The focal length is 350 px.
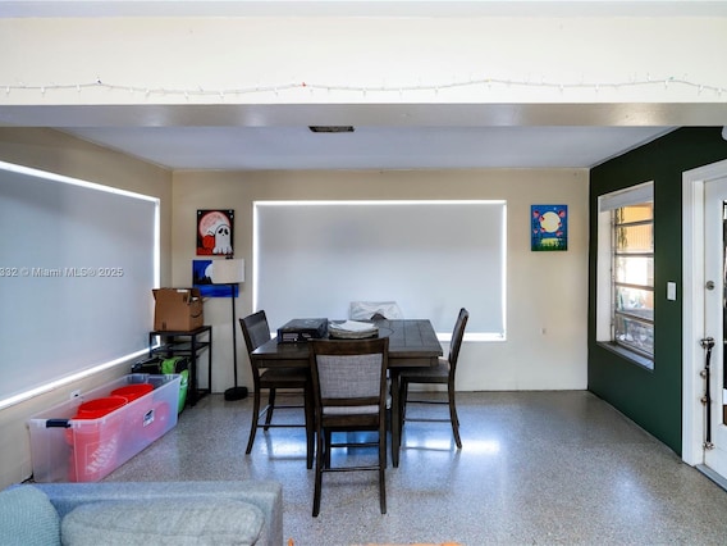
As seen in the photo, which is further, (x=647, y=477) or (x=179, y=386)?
(x=179, y=386)

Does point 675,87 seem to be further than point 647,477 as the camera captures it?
No

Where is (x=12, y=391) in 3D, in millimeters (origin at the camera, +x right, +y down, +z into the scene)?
(-2224, 750, 2262)

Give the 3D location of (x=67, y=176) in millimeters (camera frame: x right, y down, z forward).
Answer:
(-2207, -720, 2657)

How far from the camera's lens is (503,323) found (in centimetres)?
390

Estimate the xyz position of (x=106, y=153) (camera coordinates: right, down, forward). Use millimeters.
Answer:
(-2190, -1022, 3039)

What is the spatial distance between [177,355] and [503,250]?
3673 millimetres

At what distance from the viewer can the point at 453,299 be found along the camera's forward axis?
3.91 meters

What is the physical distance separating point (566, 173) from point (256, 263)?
3.54m

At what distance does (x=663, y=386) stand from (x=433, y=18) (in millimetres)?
3078

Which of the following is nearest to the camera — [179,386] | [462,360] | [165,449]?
[165,449]

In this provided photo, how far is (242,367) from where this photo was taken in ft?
12.9

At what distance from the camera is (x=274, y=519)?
1.27 meters

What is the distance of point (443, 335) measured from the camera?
12.8 ft

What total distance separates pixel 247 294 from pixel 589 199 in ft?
12.7

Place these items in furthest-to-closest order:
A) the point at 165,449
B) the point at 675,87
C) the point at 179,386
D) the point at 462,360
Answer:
1. the point at 462,360
2. the point at 179,386
3. the point at 165,449
4. the point at 675,87

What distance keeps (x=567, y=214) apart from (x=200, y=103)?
3.73 m

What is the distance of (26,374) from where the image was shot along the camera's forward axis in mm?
2356

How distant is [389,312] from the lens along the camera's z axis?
3.64 meters

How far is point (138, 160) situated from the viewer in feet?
11.2

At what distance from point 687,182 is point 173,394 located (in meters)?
4.34

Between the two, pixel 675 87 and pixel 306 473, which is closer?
pixel 675 87

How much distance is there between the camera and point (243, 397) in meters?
3.78
